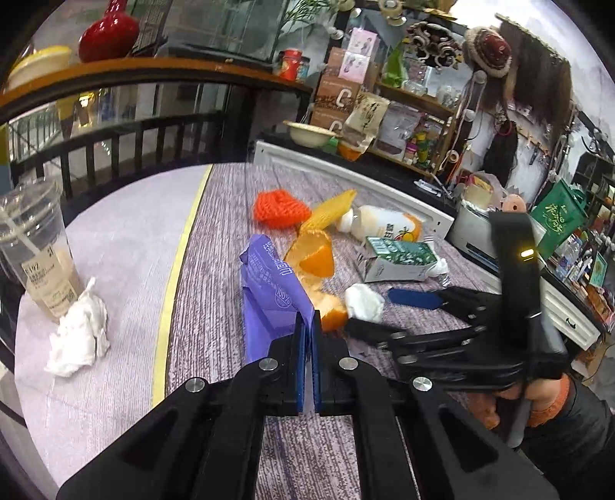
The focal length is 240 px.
Query: Which one is closer up, the spot at (293, 434) or the spot at (218, 238)? Answer in a sentence.
Result: Checking the spot at (293, 434) against the spot at (218, 238), the one with less depth is the spot at (293, 434).
Query: Which one is closer up, the spot at (204, 300) or the spot at (265, 332)? Answer in a sentence.
Result: Checking the spot at (204, 300) against the spot at (265, 332), the one with less depth is the spot at (265, 332).
Query: Which one is closer up, the spot at (124, 294) or the spot at (175, 217)? Answer in a sentence.
Result: Checking the spot at (124, 294) against the spot at (175, 217), the one with less depth is the spot at (124, 294).
Query: how far away is the spot at (204, 300) from the spot at (293, 434)
Use cm. Reply in plain English.
Result: Straight-line distance, the spot at (293, 434) to the spot at (204, 300): 15.2 cm.
Query: What depth would a depth sensor at the camera report for the spot at (300, 433), in cm? Answer in a sentence.
Result: In camera coordinates, the spot at (300, 433) has a depth of 14.3 cm.
Query: Roughly how far is the spot at (265, 332) from the spot at (300, 433) in the actual scene, in cm? Answer in a sentence.
Result: From the spot at (265, 332) to the spot at (300, 433) it is 9.1 cm.
